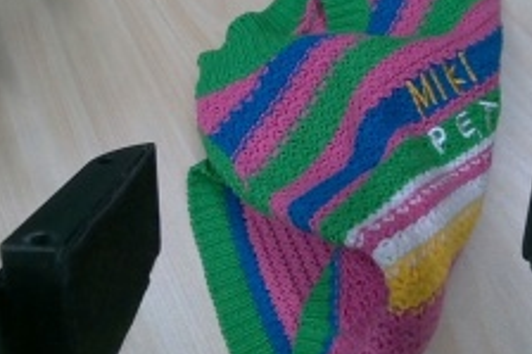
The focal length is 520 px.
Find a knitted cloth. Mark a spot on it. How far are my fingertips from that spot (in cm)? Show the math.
Where the fingertips would meet: pixel (332, 165), depth: about 11.2 cm
Knitted cloth: pixel (350, 79), depth: about 20.2 cm
Ahead = object depth - fingertip depth = 20.2 - 11.2 = 9.0 cm
Right of the fingertips: about 1.4 cm
Down from the fingertips: about -2.8 cm
Straight-line distance = sqrt(ahead^2 + right^2 + down^2) = sqrt(9.0^2 + 1.4^2 + (-2.8)^2) = 9.5 cm
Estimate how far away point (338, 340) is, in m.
0.184
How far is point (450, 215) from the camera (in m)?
0.166
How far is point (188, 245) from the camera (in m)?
0.237
